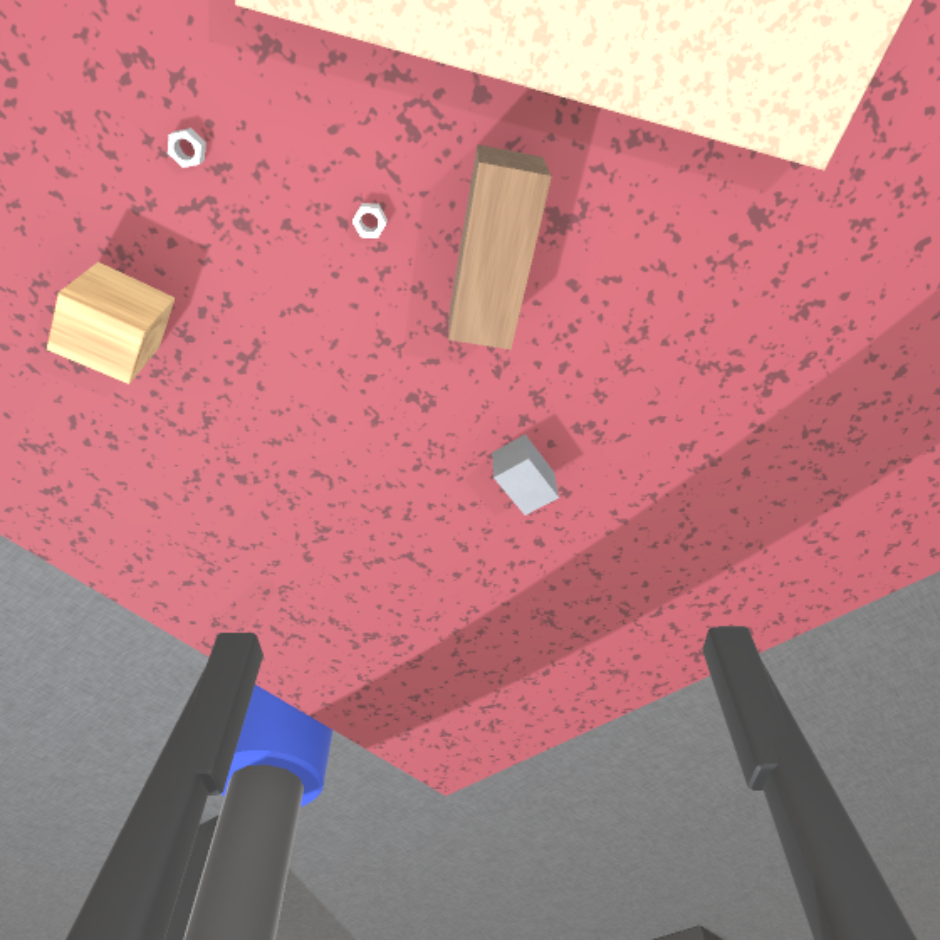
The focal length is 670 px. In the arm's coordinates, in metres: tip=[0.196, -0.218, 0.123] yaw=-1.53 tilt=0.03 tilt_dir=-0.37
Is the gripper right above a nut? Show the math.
Nut: pixel (363, 227)
Going straight down, the gripper lands at: (471, 306)
Gap right in the picture ~ -0.047 m
Gap up in the picture ~ 0.026 m
Picture right, in the arm's axes = (cos(yaw), sin(yaw)) = (cos(-1.53), sin(-1.53)) = (0.041, -0.999)
Picture up, in the arm's axes = (-sin(yaw), cos(yaw)) = (0.999, 0.041)
Move = gap right * picture right + gap up * picture up = -0.047 * (0.041, -0.999) + 0.026 * (0.999, 0.041) = (0.024, 0.048) m
Goal = tip + move = (0.196, -0.218) + (0.024, 0.048) = (0.220, -0.170) m
Length of the move = sqrt(0.024**2 + 0.048**2) = 0.054 m
Lined up (within 0.02 m)? 0.054 >= 0.02, so no
